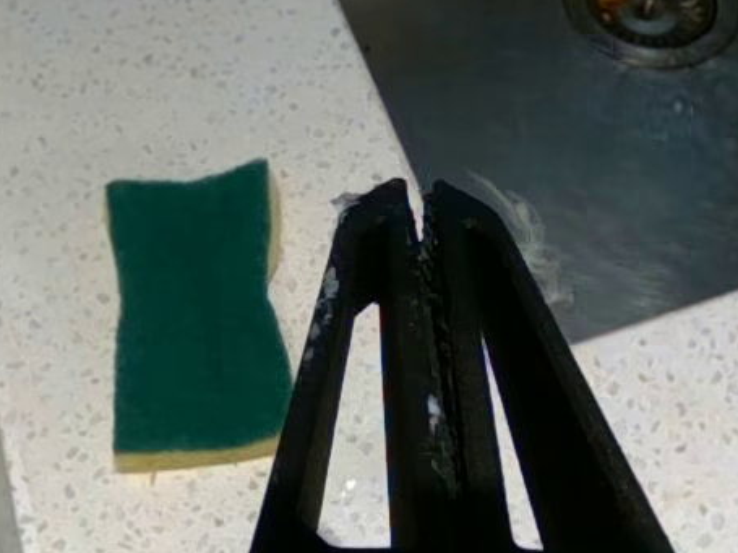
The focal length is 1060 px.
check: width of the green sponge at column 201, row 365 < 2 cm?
no
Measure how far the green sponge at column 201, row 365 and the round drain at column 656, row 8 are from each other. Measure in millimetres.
496 mm
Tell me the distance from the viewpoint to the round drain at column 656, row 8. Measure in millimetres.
700 mm
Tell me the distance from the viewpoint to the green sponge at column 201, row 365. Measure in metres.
0.329 m
